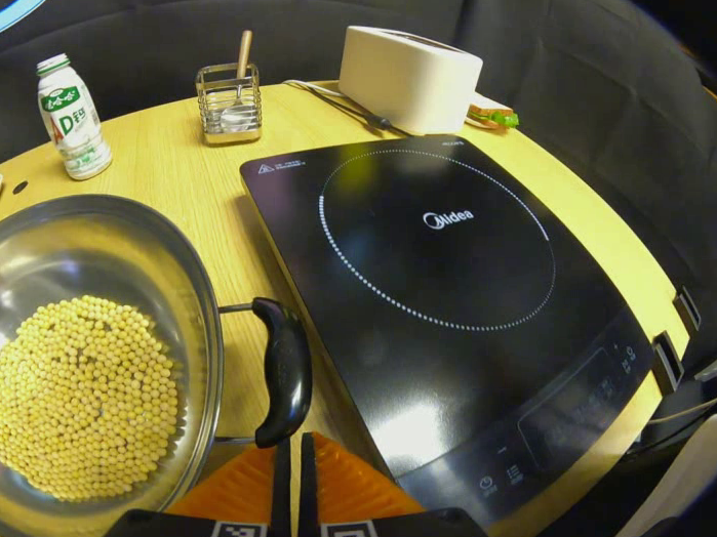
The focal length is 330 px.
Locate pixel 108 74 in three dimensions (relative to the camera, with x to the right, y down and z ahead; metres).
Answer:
(-0.434, -0.440, 0.376)

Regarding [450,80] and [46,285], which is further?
[450,80]

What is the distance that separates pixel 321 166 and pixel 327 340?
166 mm

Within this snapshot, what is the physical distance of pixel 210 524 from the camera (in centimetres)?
5.1

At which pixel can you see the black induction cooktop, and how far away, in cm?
(445, 261), 21.5 cm

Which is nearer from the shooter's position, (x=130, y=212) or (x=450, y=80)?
(x=130, y=212)

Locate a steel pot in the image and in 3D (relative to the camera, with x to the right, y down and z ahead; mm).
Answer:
(66,261), at (-221, -10, 178)

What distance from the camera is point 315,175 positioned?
25.0cm

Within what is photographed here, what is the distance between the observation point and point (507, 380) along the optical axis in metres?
0.17

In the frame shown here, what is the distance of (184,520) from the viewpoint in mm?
50

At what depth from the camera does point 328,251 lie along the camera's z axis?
204 mm

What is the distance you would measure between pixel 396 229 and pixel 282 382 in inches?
5.75

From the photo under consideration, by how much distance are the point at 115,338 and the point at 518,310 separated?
10.94 inches

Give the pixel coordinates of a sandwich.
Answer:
[492,114]

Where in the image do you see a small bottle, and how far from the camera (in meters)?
[70, 119], 0.222 meters

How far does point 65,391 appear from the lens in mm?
142

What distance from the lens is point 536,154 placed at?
48.7cm

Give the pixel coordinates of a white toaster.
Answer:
(411, 77)

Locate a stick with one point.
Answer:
[244, 55]

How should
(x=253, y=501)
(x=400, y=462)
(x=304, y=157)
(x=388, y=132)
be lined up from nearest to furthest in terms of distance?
(x=253, y=501) < (x=400, y=462) < (x=304, y=157) < (x=388, y=132)

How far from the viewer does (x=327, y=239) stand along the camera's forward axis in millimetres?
211

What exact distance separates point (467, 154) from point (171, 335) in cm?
32.9

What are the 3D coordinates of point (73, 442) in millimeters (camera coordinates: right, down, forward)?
(-179, 130, 123)
